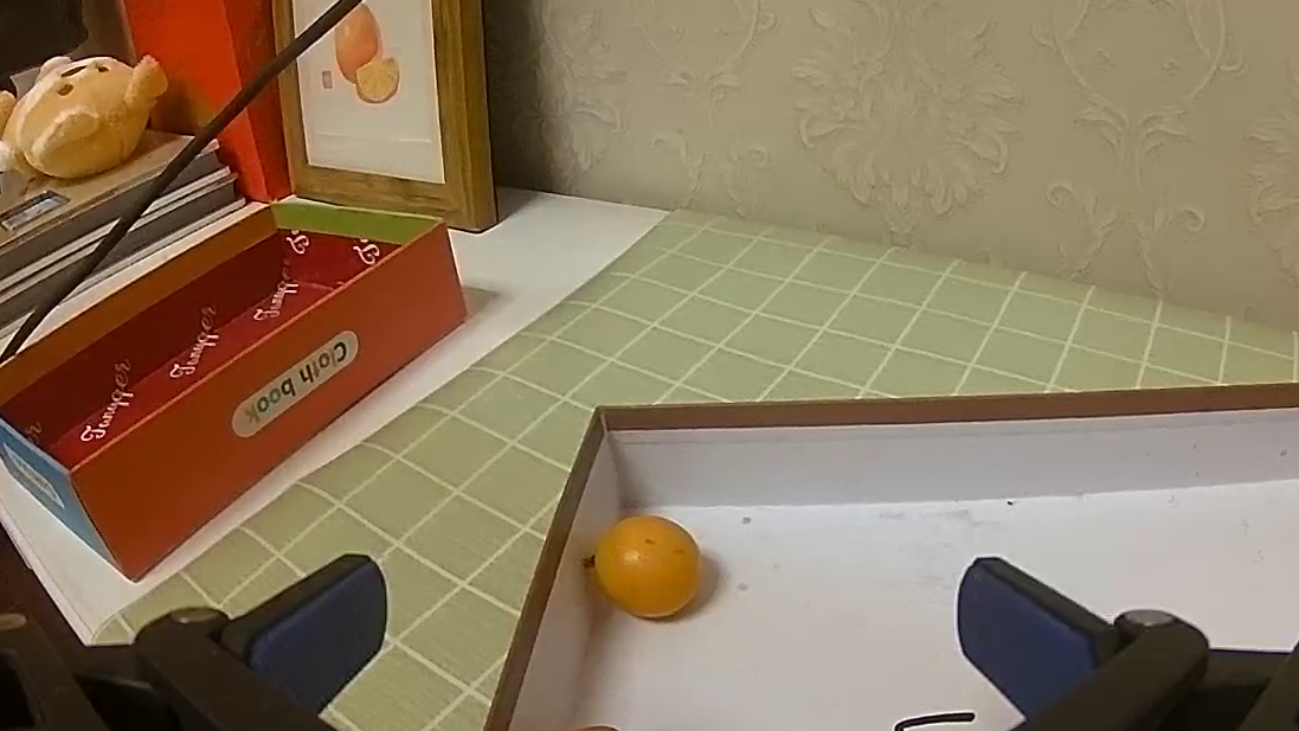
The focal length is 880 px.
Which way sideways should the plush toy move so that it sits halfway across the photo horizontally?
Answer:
right
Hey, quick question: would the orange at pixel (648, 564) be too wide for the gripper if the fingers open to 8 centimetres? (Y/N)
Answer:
N
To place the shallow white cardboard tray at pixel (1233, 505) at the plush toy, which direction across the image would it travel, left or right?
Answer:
left
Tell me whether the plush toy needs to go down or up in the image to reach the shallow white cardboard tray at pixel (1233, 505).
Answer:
down
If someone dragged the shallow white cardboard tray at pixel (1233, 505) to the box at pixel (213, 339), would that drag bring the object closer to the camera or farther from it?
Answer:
farther
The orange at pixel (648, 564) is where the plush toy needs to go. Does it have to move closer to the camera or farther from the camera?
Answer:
closer
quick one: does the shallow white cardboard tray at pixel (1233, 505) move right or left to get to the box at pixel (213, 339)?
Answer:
left
